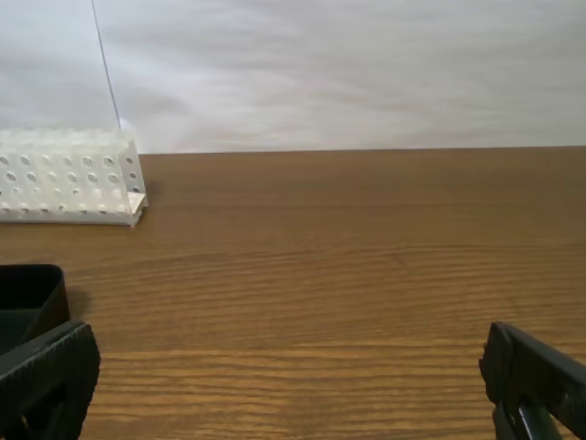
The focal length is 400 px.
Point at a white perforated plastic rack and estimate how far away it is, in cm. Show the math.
Pixel: (59, 176)
Edges: (47, 221), (49, 130)
Size in pixels = √((49 - 47)² + (221 - 130)²) = 91 px
Physical size ≈ 10.2 cm
Distance from the camera = focal length × physical size / size in pixels = 400 × 10.2 / 91 = 44.8 cm
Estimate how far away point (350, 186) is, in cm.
52.8
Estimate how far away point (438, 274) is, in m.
0.382
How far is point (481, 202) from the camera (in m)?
0.496
